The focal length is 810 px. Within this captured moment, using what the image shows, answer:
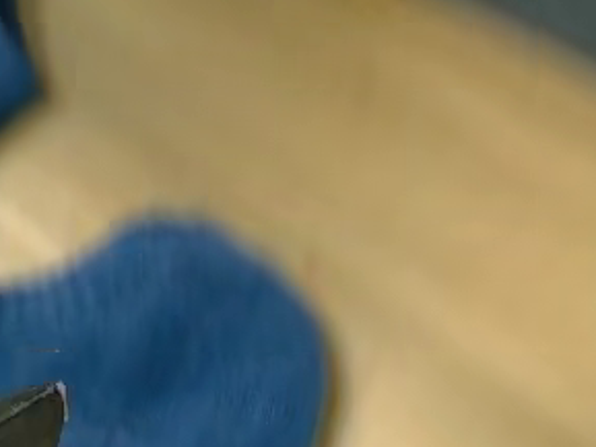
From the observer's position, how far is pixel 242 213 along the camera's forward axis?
18.2cm

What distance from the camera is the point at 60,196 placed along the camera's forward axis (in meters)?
0.192

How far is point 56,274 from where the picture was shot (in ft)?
0.595

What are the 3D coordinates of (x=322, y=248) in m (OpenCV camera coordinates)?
(0.005, 0.006, 0.175)

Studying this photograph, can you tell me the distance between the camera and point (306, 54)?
7.59 inches

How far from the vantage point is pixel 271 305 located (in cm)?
17.1

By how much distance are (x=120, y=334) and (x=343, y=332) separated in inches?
1.89

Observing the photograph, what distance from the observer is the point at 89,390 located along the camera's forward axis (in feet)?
0.555

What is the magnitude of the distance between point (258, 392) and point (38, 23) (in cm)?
11.7

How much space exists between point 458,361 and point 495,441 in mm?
17

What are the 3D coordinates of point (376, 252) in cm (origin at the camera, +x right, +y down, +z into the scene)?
(1.6, 0.7, 17.2)

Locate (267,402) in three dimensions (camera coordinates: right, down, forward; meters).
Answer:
(-0.007, 0.038, 0.164)

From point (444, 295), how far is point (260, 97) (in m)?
0.064

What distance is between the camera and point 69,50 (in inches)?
8.26

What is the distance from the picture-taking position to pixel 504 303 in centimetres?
16.2

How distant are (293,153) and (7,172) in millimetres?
71

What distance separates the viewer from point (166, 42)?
205mm

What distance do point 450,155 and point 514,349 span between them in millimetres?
42
